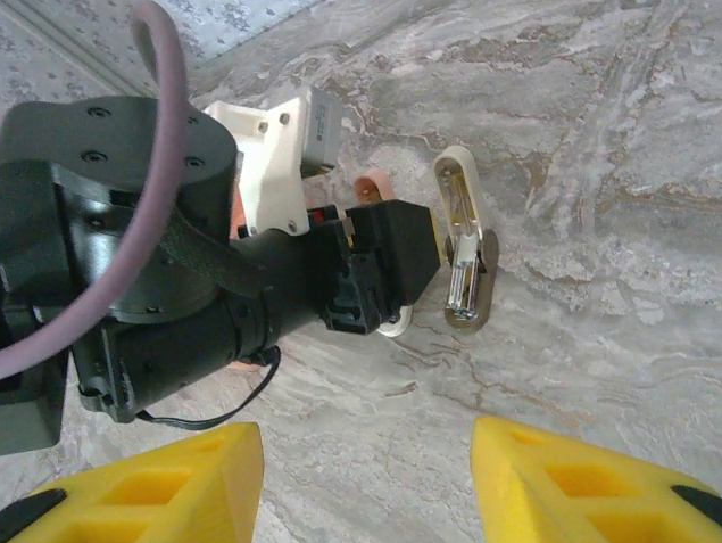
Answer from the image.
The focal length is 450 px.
Is the spot at pixel 603,49 further away from the camera than the spot at pixel 215,365? Write 1 for yes and 0 for no.
1
Is the spot at pixel 318,445 set back farther from the camera than the spot at pixel 586,258? Write 1 for yes and 0 for no.
1
how far is it the spot at pixel 603,49 to the spot at pixel 586,258
Approx. 16.6 cm.
Let me know how far beyond the spot at pixel 310,435 the spot at pixel 467,34 sits along the viewing direction.
Approx. 8.9 cm.
What's the 3D distance the spot at pixel 467,34 to the spot at pixel 242,436?
Approx. 42.3 cm.
How far into the scene is the spot at pixel 242,436, counting from the camera?
Approx. 8.3 cm.
